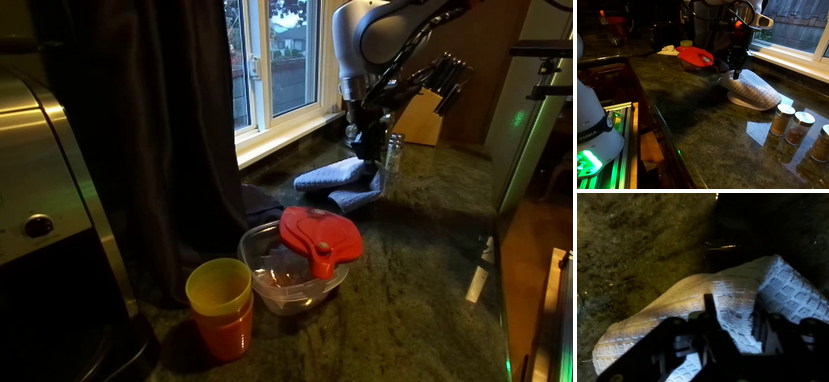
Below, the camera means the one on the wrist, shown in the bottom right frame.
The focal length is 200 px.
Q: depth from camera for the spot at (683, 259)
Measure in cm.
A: 26.0
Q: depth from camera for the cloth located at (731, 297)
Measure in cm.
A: 15.5
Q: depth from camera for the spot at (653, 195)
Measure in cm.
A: 25.1
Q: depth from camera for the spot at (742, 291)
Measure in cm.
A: 15.1
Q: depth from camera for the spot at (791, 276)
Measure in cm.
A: 17.4
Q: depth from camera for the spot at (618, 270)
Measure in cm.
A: 26.8
